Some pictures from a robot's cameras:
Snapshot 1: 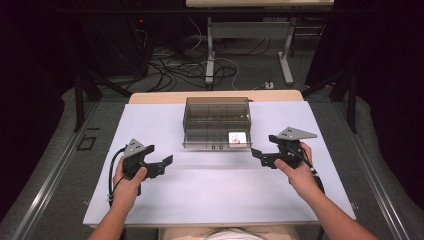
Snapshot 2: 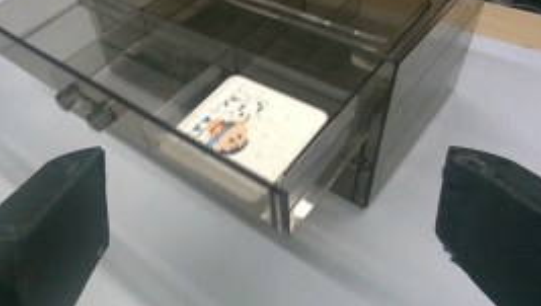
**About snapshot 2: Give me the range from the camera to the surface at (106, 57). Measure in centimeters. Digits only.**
26.2

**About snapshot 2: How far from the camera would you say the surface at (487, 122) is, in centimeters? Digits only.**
30.2

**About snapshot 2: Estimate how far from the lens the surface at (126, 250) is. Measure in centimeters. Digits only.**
24.4

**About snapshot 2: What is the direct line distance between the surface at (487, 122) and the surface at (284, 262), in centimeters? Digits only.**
16.9

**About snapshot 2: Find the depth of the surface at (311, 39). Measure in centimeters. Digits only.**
20.8

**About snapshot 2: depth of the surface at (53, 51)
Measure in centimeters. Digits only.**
27.9

